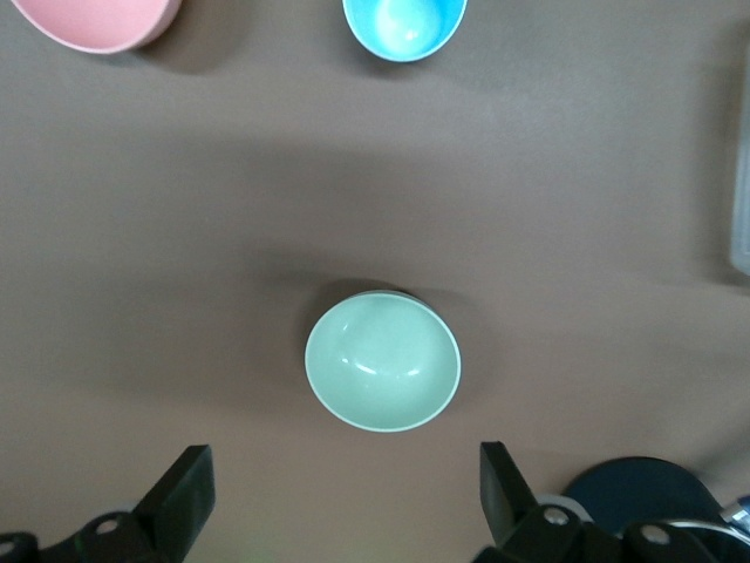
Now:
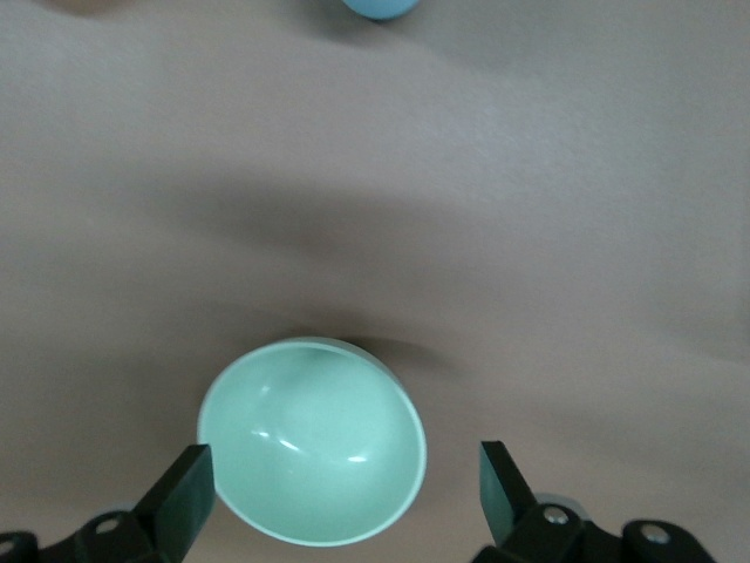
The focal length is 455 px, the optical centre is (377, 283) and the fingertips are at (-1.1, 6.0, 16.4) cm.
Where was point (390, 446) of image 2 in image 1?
[435, 362]
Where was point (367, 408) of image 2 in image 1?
[417, 338]
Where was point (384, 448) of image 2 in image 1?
[431, 364]
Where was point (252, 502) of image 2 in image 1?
[343, 406]
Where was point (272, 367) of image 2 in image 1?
[348, 314]
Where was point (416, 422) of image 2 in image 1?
[454, 342]
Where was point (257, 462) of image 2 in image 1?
[343, 381]
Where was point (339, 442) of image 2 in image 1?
[398, 363]
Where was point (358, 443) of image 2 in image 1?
[411, 363]
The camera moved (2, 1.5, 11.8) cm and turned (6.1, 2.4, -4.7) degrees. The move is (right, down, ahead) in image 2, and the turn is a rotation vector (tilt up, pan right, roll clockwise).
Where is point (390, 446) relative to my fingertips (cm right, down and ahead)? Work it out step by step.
Match in image 1: (435, 362)
Lens distortion: small
With the camera's turn undone = (435, 362) rotated by (-6.1, -2.4, 4.7) degrees = (408, 416)
Shift in y = 416 - 446 = -30 px
Pixels from centre = 416 - 283 = 133 px
Depth = (focal length * move down - pixels from centre * move ahead) / shift = (455 * 1.5 - 133 * 11.8) / (-30) = (682.5 - 1569.4) / (-30) = -886.9 / (-30) = 29.6 cm
Right of the camera = (x - centre x) * depth / focal length = (390 - 377) * 29.6 / 455 = 0.8 cm
Down from the camera = (y - centre y) * depth / focal length = (446 - 283) * 29.6 / 455 = 10.6 cm
From the fingertips = (right, down, depth) - fingertips = (0.8, 10.6, 29.6) - (-1.1, 6.0, 16.4) = (1.9, 4.6, 13.2) cm
If I closed now, would that point be between the fingertips? no
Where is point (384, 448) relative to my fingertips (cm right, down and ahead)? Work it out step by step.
Match in image 1: (431, 364)
Lens distortion: small
With the camera's turn undone = (431, 364) rotated by (-6.1, -2.4, 4.7) degrees = (404, 418)
Shift in y = 418 - 448 = -30 px
Pixels from centre = 418 - 283 = 135 px
Depth = (focal length * move down - pixels from centre * move ahead) / shift = (455 * 1.5 - 135 * 11.8) / (-30) = (682.5 - 1593) / (-30) = -910.5 / (-30) = 30.4 cm
Right of the camera = (x - centre x) * depth / focal length = (384 - 377) * 30.4 / 455 = 0.5 cm
Down from the camera = (y - centre y) * depth / focal length = (448 - 283) * 30.4 / 455 = 11.0 cm
From the fingertips = (right, down, depth) - fingertips = (0.5, 11.0, 30.4) - (-1.1, 6.0, 16.4) = (1.6, 5.0, 14.0) cm
If I closed now, would that point be between the fingertips? no
